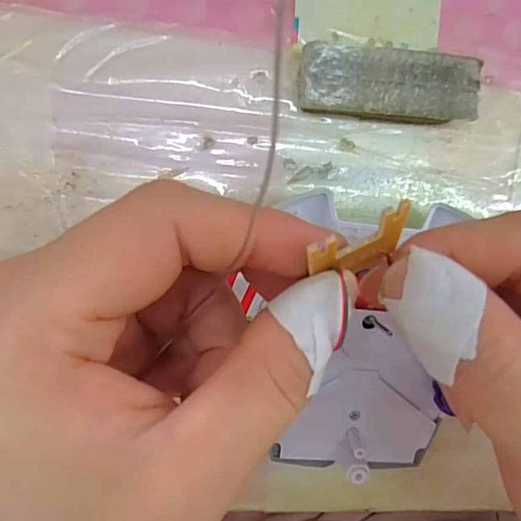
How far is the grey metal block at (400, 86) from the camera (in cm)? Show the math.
Edge pixels: (297, 76), (478, 95)
Physical span ≈ 7.1 cm
Span in the image = √((478 - 297)² + (95 - 76)²) = 182 px
Focal length ≈ 480 px
Distance from the camera = focal length · physical span / span in the image = 480 · 7.1 / 182 = 18.7 cm
